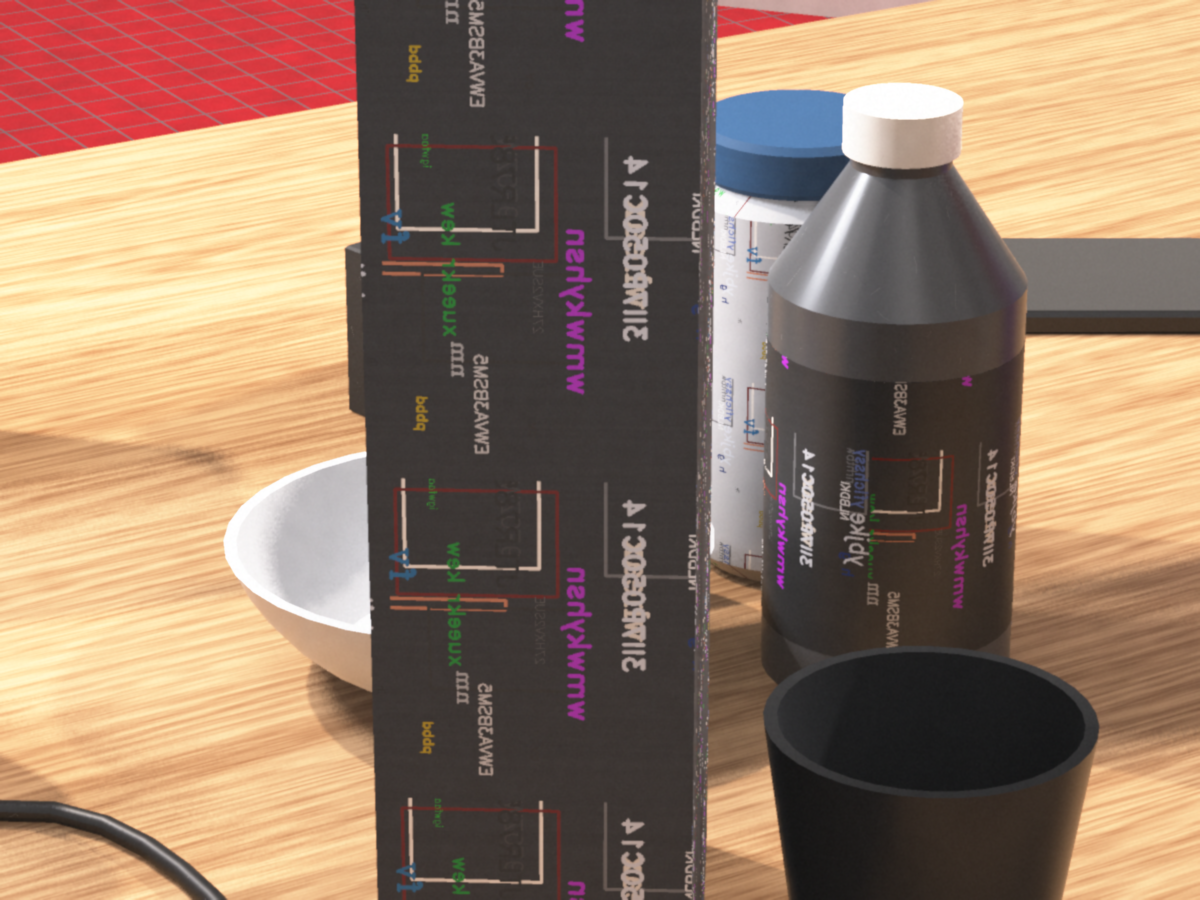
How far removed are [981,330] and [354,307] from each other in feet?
0.89

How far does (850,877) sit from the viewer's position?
78.0 cm

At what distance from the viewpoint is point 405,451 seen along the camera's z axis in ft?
2.14

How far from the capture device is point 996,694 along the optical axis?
82.4 cm

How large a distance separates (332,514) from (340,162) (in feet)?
1.26

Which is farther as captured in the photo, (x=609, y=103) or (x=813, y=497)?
(x=813, y=497)

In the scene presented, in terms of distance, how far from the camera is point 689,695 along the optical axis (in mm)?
669

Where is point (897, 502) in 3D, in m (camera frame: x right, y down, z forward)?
(0.076, 0.013, 0.941)

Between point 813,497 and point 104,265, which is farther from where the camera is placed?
point 104,265

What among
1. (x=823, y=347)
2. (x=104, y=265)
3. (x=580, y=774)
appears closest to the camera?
(x=580, y=774)

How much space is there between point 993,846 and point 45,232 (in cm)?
62.9

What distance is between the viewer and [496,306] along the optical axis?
0.64 m

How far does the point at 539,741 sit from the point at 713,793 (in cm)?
25.6

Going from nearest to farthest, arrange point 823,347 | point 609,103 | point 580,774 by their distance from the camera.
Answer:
point 609,103, point 580,774, point 823,347

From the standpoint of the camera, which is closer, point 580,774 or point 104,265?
point 580,774

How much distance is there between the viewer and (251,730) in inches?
37.64

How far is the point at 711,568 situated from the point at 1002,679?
0.23 m

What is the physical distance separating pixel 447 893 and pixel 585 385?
0.345 ft

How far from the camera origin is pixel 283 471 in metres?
1.11

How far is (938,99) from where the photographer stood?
36.83 inches

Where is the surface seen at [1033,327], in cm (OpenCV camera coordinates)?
(14.2, -4.0, 121.7)

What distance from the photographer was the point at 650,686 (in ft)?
2.19

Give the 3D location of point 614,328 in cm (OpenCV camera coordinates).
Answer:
(0.3, -2.1, 64.2)
